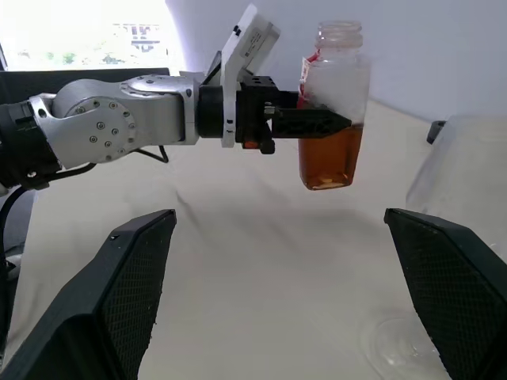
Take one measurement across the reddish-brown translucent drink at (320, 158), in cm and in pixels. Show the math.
Real size ≈ 5.4 cm
Edge pixels: (299, 161), (357, 155)
Size in the image = sqrt((357 - 299)^2 + (161 - 155)^2) = 58 px
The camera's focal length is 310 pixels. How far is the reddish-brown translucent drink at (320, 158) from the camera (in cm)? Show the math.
Distance from the camera = focal length * real size / size in the image = 310 * 5.4 / 58 = 28.9 cm
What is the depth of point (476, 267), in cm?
6.4
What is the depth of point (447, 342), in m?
0.072
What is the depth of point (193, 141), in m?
0.280
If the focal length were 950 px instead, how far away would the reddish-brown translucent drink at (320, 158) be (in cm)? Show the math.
Distance from the camera = focal length * real size / size in the image = 950 * 5.4 / 58 = 88.4 cm
